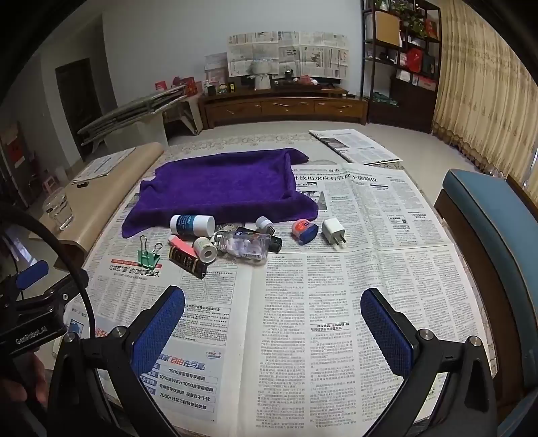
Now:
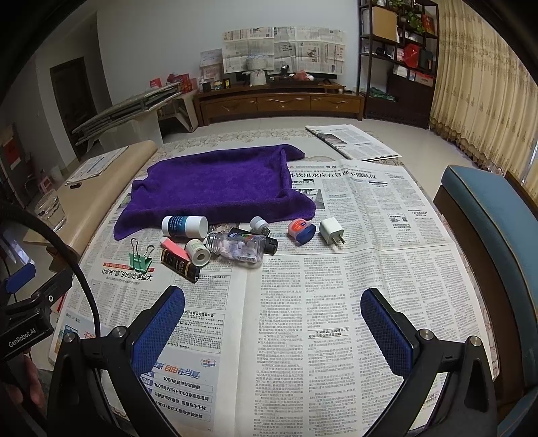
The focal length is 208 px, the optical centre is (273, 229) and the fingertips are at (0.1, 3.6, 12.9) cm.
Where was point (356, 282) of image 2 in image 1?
[356, 279]
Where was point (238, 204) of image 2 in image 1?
[244, 205]
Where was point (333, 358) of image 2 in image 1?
[333, 351]
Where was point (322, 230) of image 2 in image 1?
[325, 230]
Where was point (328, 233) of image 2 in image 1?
[330, 233]
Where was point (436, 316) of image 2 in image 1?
[433, 313]
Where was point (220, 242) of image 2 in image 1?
[226, 240]
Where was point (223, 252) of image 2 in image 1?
[230, 250]
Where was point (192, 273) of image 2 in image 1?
[199, 269]
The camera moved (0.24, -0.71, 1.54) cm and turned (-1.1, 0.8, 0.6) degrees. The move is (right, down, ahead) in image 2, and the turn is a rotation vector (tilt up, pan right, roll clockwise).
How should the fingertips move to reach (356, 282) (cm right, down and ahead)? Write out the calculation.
In image 1: (356, 279)
Lens distortion: small
Corrected for the turn = (356, 279) rotated by (1.1, -0.8, -0.6) degrees = (353, 274)
Parallax in y = 274 - 282 = -8 px, too small to triangulate
Depth: about 25.9 cm
Right of the camera: about 11.3 cm
Down from the camera: about 7.1 cm
Offset = (right, down, depth) - fingertips = (11.3, 7.1, 25.9) - (0.1, 3.6, 12.9) = (11.2, 3.5, 13.0) cm
Would the fingertips close on that exact spot? no
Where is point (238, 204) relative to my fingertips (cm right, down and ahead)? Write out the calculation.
In image 1: (244, 205)
Lens distortion: small
Corrected for the turn = (244, 205) rotated by (1.1, -0.8, -0.6) degrees = (241, 201)
Parallax in x = 241 - 238 = 3 px, too small to triangulate
Depth: about 32.6 cm
Right of the camera = (x - centre x) * depth / focal length = (238 - 273) * 32.6 / 208 = -5.5 cm
Down from the camera = (y - centre y) * depth / focal length = (204 - 229) * 32.6 / 208 = -3.9 cm
Offset = (right, down, depth) - fingertips = (-5.5, -3.9, 32.6) - (0.1, 3.6, 12.9) = (-5.6, -7.5, 19.7) cm
Would the fingertips close on that exact spot? no
